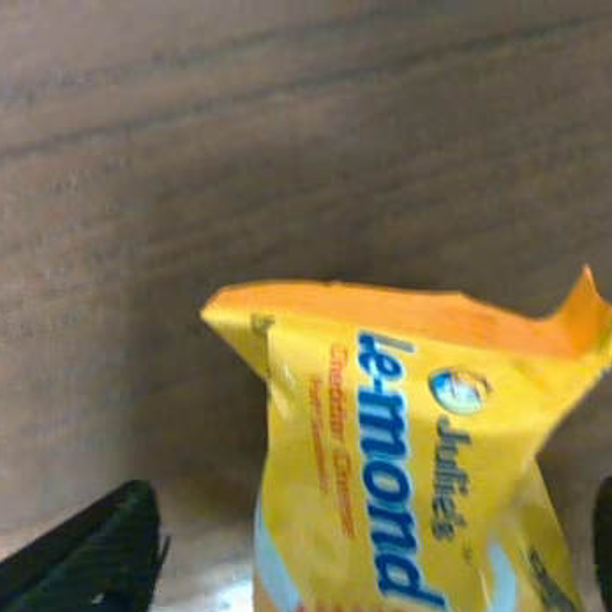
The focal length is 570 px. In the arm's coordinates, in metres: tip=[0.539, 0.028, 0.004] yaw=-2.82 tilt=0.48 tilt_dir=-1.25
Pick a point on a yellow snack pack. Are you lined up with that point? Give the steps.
Yellow snack pack: at (427, 385)
Spot straight below the gripper: (367, 525)
Offset right in the picture ≈ 0.008 m
Offset up in the picture ≈ 0.024 m
Picture right, in the arm's axes = (cos(yaw), sin(yaw)) = (cos(-2.82), sin(-2.82)) = (-0.949, -0.316)
Picture up, in the arm's axes = (-sin(yaw), cos(yaw)) = (0.316, -0.949)
Move = offset right × picture right + offset up × picture up = 0.008 × (-0.949, -0.316) + 0.024 × (0.316, -0.949) = (0.000, -0.025) m
Goal = tip + move = (0.539, 0.028) + (0.000, -0.025) = (0.539, 0.003) m
Length of the move = √(0.000² + (-0.025)²) = 0.025 m
Lined up (within 0.02 m)? 0.025 ≥ 0.02, so no
